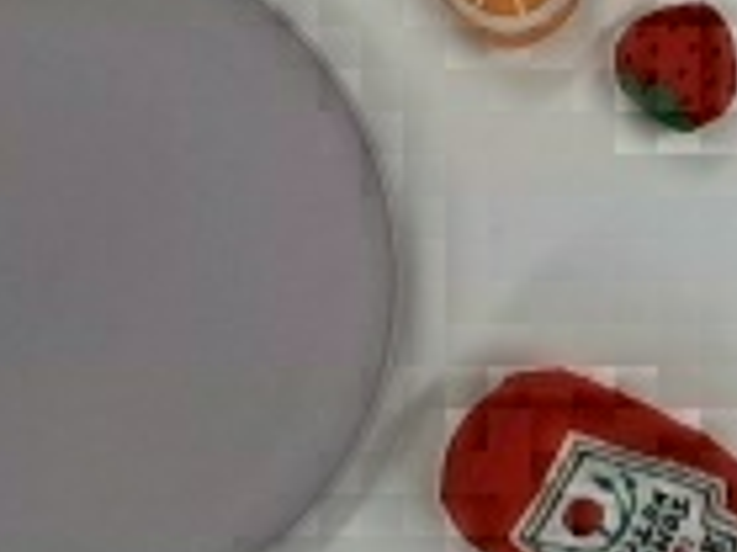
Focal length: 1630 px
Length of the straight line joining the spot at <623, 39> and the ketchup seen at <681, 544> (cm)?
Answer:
About 17.6 cm.
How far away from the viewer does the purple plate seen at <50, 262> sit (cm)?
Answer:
About 56.8 cm.
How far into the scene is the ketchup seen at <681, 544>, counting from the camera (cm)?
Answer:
About 53.2 cm.
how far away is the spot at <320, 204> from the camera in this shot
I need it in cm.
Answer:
About 57.0 cm.
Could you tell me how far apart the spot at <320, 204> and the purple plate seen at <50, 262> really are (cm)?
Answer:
About 9.5 cm.
